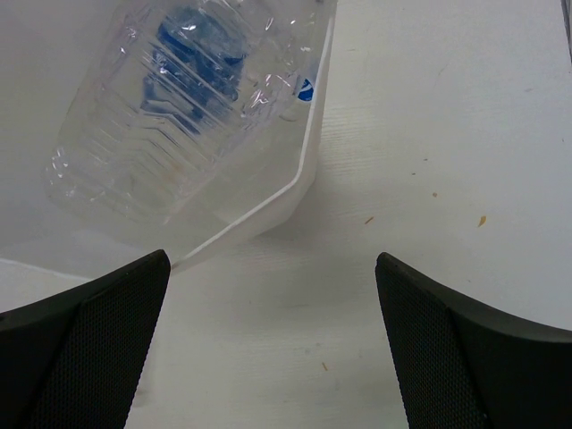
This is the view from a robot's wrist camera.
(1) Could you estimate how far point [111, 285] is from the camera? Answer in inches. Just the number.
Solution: 4.1
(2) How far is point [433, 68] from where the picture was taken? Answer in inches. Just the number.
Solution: 16.5
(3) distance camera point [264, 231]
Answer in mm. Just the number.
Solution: 440
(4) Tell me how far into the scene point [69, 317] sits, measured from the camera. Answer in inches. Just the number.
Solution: 3.3
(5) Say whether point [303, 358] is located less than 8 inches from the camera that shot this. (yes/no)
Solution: No
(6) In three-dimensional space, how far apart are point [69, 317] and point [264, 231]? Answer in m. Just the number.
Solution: 0.358
